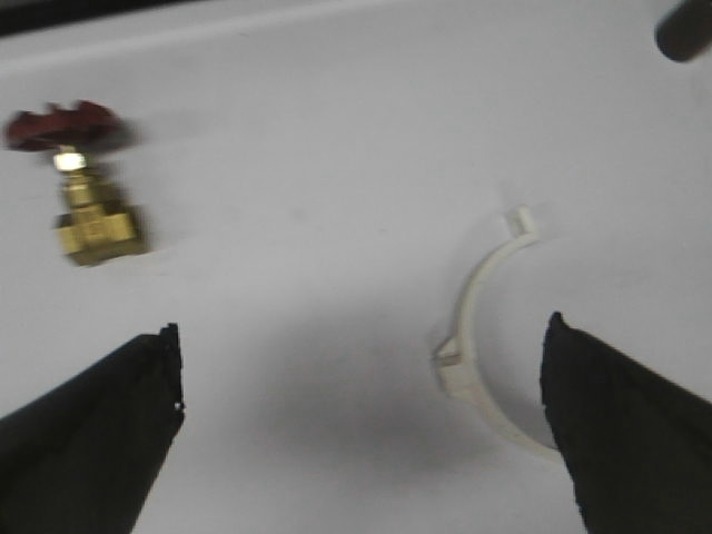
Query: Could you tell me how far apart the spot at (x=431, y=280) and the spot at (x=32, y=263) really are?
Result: 208 millimeters.
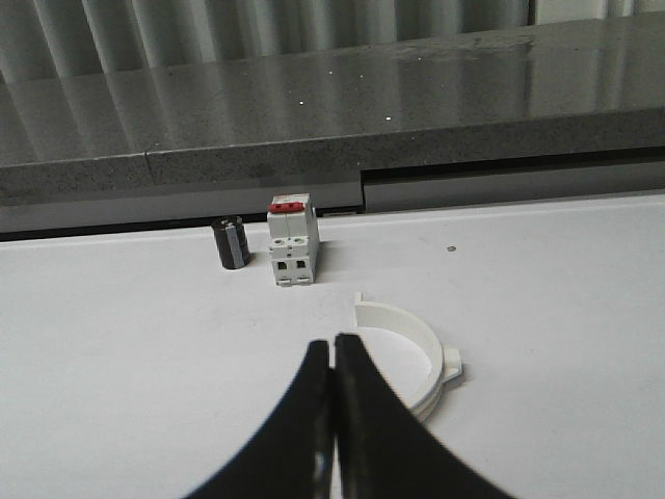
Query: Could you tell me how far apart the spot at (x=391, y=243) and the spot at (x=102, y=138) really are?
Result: 377 millimeters.
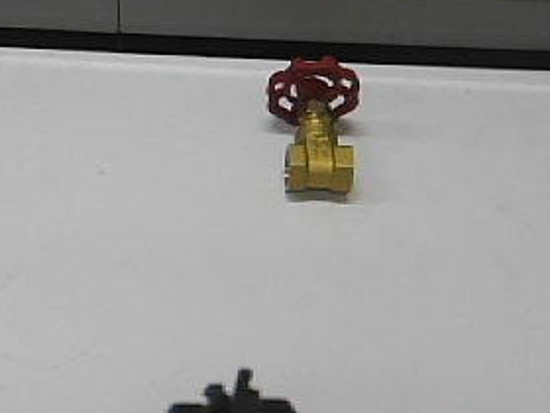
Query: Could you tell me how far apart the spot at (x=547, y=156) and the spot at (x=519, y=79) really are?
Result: 77 millimeters.
